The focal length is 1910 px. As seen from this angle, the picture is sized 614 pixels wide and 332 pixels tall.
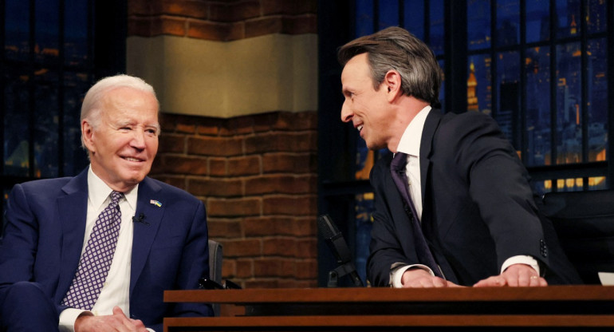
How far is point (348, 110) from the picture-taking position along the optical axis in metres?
5.40

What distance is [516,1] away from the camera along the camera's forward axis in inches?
341

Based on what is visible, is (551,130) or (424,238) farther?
(551,130)

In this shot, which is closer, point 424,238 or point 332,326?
point 332,326

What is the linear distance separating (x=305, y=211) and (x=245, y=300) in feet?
19.9

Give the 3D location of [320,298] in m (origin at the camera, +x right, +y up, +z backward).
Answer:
(0.02, -0.23, -3.28)

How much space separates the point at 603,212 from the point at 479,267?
376mm

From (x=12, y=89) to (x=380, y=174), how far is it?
403 cm

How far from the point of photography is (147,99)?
5.61m

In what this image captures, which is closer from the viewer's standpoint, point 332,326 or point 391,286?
point 332,326

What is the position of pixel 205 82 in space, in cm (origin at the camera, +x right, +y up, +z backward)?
(-53, 43, -988)

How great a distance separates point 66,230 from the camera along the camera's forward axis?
5375 millimetres

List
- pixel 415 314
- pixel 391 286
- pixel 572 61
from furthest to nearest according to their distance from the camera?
pixel 572 61, pixel 391 286, pixel 415 314

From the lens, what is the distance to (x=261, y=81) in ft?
32.0

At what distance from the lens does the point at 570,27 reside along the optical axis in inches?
327

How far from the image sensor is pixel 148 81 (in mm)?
9484

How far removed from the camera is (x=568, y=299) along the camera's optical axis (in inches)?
115

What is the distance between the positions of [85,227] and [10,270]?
0.35m

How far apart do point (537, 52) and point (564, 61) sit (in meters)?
0.21

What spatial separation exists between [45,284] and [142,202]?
1.63 ft

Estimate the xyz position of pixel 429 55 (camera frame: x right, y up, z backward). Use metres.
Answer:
(0.34, 0.31, -5.29)

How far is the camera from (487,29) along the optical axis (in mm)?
8867

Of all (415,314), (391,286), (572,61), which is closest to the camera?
(415,314)
